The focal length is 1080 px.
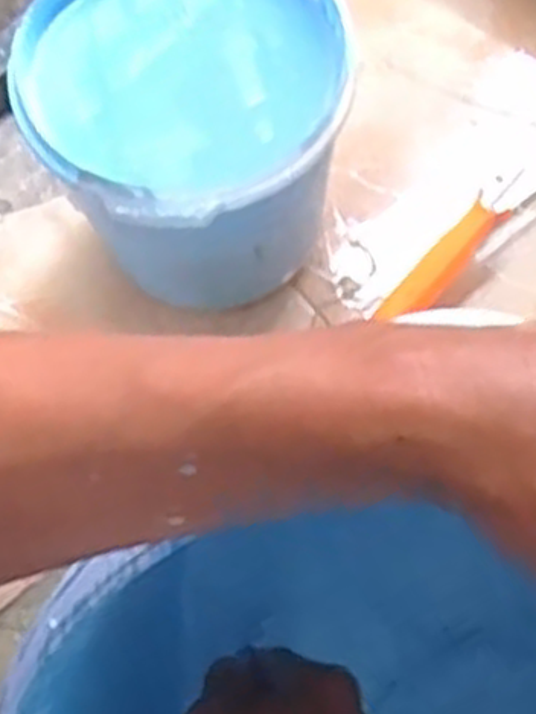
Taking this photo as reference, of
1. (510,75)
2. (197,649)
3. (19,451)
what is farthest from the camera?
(510,75)

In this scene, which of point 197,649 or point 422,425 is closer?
point 422,425

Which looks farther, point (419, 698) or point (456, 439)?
point (419, 698)

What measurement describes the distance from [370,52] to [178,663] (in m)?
0.584

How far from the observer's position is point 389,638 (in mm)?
640

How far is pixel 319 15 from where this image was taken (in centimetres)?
69.4

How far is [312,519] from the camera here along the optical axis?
2.183ft

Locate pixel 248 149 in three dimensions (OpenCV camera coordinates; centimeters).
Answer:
(-1.1, -12.2, 63.8)

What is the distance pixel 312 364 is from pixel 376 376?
0.015 metres

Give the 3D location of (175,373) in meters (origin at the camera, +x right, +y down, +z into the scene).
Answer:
(-0.021, 0.004, 0.253)

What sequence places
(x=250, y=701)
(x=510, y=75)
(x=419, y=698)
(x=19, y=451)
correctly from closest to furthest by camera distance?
1. (x=19, y=451)
2. (x=250, y=701)
3. (x=419, y=698)
4. (x=510, y=75)

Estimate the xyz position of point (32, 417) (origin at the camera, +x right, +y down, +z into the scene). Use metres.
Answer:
(-0.053, 0.014, 0.247)

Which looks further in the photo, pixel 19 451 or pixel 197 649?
pixel 197 649

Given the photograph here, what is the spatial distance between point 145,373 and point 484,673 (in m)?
0.432

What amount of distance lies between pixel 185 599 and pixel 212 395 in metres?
0.276

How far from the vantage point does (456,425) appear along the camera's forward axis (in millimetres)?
250

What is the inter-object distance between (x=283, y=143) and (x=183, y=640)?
294 millimetres

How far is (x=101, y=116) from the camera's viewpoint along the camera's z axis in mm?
667

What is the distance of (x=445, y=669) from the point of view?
2.048 feet

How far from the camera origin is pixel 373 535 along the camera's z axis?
2.162ft

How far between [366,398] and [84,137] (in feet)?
1.486

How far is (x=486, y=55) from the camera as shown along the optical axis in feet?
2.984

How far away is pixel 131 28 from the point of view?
2.297 ft
